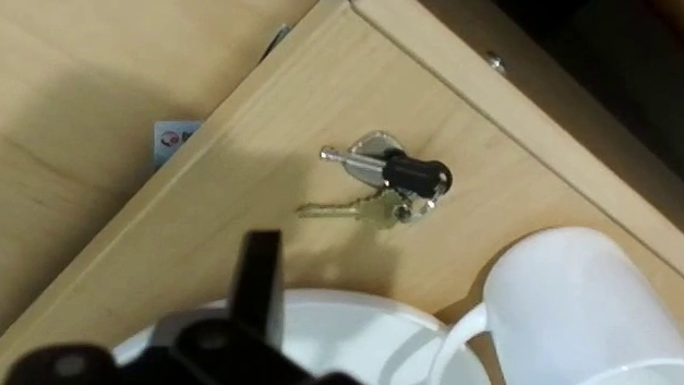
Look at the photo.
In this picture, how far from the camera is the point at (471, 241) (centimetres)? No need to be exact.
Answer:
44 centimetres
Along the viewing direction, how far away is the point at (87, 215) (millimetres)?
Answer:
424 millimetres
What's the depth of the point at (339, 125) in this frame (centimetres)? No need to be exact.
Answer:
37 centimetres
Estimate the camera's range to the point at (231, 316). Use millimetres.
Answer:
125 millimetres
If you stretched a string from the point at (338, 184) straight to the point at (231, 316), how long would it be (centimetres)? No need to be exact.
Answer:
27 centimetres
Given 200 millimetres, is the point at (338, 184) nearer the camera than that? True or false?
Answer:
False
